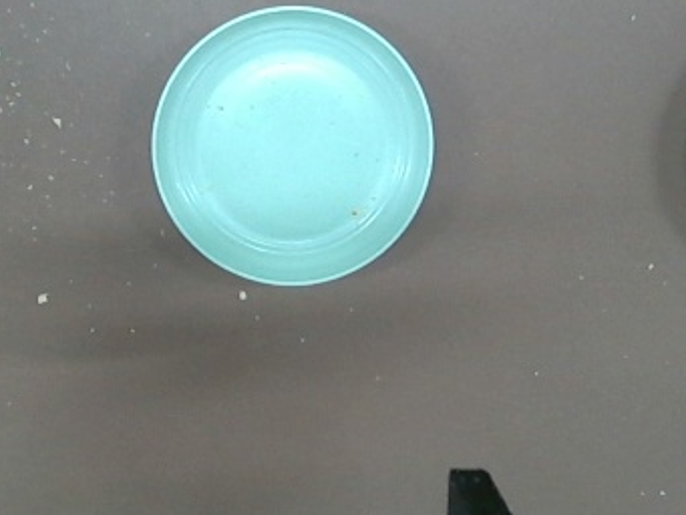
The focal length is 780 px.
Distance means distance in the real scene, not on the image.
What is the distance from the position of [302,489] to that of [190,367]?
0.14 m

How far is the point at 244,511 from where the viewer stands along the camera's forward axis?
634mm

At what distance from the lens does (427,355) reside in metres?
0.62

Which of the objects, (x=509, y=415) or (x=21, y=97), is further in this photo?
(x=509, y=415)

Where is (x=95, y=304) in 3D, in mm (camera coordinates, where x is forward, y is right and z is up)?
(580, -188, -36)

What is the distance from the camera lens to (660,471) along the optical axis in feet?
2.17

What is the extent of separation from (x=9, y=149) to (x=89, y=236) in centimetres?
8.6

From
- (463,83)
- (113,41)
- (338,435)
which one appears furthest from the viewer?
(338,435)

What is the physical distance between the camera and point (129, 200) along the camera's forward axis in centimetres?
56.3

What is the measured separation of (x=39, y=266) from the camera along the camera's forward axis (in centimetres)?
56.8

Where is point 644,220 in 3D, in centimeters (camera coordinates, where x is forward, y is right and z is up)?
(60.8, 22.5, 2.9)

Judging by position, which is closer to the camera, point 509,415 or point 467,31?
point 467,31

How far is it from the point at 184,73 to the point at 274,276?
0.16 metres

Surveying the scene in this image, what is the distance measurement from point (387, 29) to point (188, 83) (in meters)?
0.15

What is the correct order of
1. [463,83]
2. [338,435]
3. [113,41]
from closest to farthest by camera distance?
[113,41]
[463,83]
[338,435]

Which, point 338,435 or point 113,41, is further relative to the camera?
point 338,435

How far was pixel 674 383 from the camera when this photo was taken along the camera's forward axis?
0.64 meters

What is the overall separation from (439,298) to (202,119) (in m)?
0.22

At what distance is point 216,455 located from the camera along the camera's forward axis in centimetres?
62.0

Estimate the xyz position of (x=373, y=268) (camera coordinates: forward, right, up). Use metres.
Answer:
(0.595, 0.021, -0.007)

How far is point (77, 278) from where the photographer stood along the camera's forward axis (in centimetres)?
57.3

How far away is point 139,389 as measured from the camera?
60.0 cm

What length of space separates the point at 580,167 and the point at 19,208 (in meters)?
0.42
